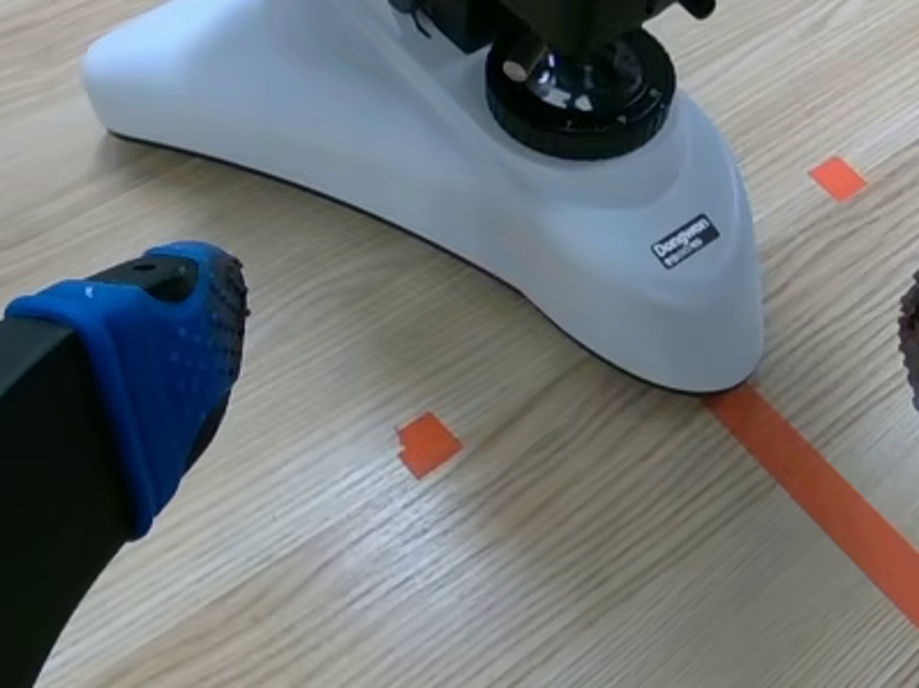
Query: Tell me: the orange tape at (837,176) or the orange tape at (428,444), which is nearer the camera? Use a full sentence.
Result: Of the two, the orange tape at (837,176) and the orange tape at (428,444), the one nearest the camera is the orange tape at (428,444).
